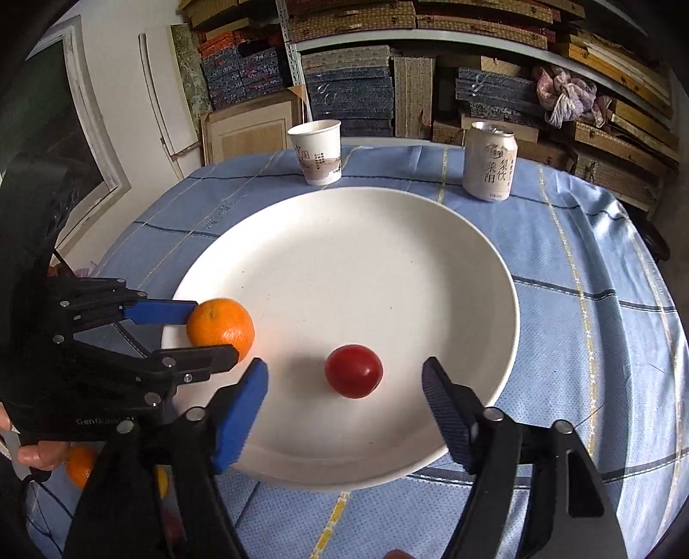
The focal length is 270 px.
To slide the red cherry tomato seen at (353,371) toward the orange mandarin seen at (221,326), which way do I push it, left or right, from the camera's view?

left

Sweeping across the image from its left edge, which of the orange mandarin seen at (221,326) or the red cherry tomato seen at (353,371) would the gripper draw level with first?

the orange mandarin

